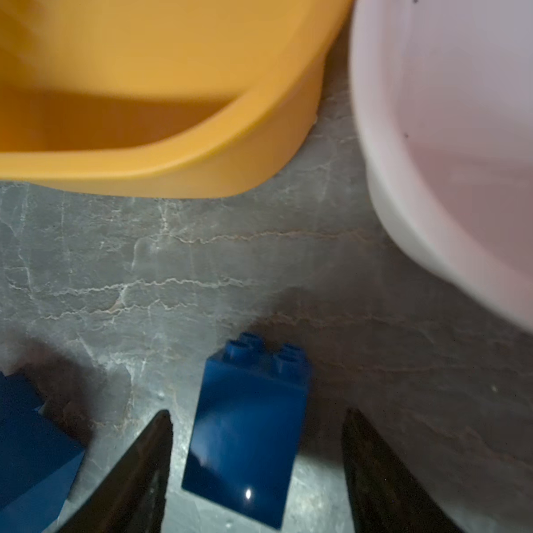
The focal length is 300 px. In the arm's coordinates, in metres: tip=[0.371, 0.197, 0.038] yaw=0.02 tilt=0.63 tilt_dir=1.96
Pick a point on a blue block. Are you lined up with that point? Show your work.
Blue block: at (251, 409)
Spot straight below the gripper: (249, 429)
Offset right in the picture ≈ 0.002 m
Offset up in the picture ≈ 0.008 m
Picture right, in the arm's axes = (cos(yaw), sin(yaw)) = (cos(0.02), sin(0.02)) = (1.000, 0.020)
Picture up, in the arm's axes = (-sin(yaw), cos(yaw)) = (-0.020, 1.000)
Move = offset right × picture right + offset up × picture up = 0.002 × (1.000, 0.020) + 0.008 × (-0.020, 1.000) = (0.002, 0.008) m
New position = tip + move = (0.371, 0.197) + (0.002, 0.008) = (0.373, 0.205) m
Length of the move = √(0.002² + 0.008²) = 0.008 m
Lined up (within 0.02 m)? 0.008 < 0.02, so yes
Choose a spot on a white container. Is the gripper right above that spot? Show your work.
White container: at (520, 102)
Spot straight below the gripper: (249, 429)
Offset right in the picture ≈ 0.091 m
Offset up in the picture ≈ 0.100 m
Picture right, in the arm's axes = (cos(yaw), sin(yaw)) = (cos(0.02), sin(0.02)) = (1.000, 0.020)
Picture up, in the arm's axes = (-sin(yaw), cos(yaw)) = (-0.020, 1.000)
Move = offset right × picture right + offset up × picture up = 0.091 × (1.000, 0.020) + 0.100 × (-0.020, 1.000) = (0.089, 0.102) m
New position = tip + move = (0.371, 0.197) + (0.089, 0.102) = (0.460, 0.299) m
Length of the move = √(0.089² + 0.102²) = 0.135 m
Lined up (within 0.02 m)? 0.135 ≥ 0.02, so no
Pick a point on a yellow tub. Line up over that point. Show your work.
Yellow tub: at (103, 97)
Spot straight below the gripper: (249, 429)
Offset right in the picture ≈ -0.074 m
Offset up in the picture ≈ 0.128 m
Picture right, in the arm's axes = (cos(yaw), sin(yaw)) = (cos(0.02), sin(0.02)) = (1.000, 0.020)
Picture up, in the arm's axes = (-sin(yaw), cos(yaw)) = (-0.020, 1.000)
Move = offset right × picture right + offset up × picture up = -0.074 × (1.000, 0.020) + 0.128 × (-0.020, 1.000) = (-0.077, 0.127) m
New position = tip + move = (0.371, 0.197) + (-0.077, 0.127) = (0.294, 0.324) m
Length of the move = √((-0.077)² + 0.127²) = 0.149 m
Already lined up (within 0.02 m)? 0.149 ≥ 0.02, so no
